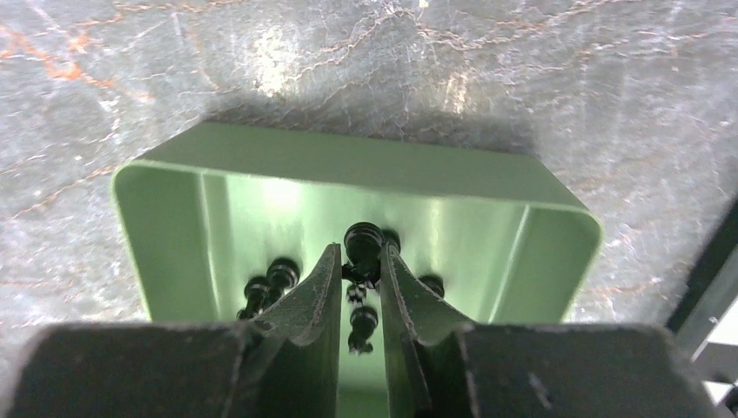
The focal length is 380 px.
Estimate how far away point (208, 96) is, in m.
0.179
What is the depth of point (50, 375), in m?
0.031
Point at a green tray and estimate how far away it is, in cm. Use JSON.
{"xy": [239, 196], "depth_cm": 20.2}
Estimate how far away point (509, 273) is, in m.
0.212
